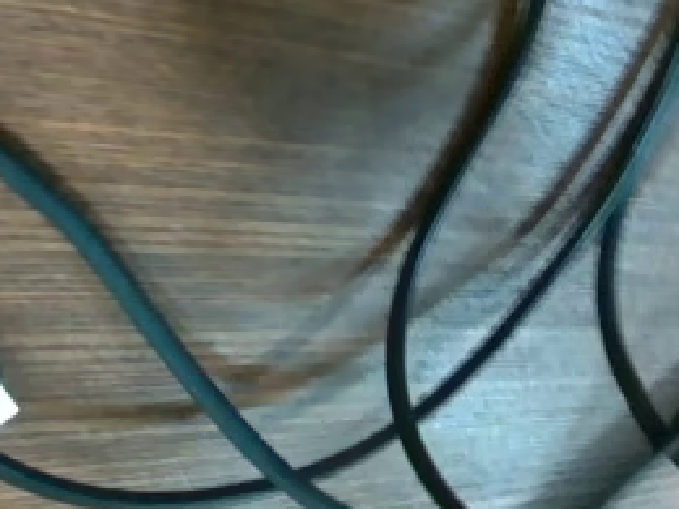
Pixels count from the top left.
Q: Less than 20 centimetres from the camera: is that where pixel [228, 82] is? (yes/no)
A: yes
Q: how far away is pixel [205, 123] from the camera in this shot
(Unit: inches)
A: 4.8 inches
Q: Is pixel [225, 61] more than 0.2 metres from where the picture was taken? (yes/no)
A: no
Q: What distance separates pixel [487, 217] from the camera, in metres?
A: 0.155 metres
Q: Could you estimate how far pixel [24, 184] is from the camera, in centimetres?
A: 11.3 centimetres
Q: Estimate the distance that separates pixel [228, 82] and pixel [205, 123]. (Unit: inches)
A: 0.3 inches
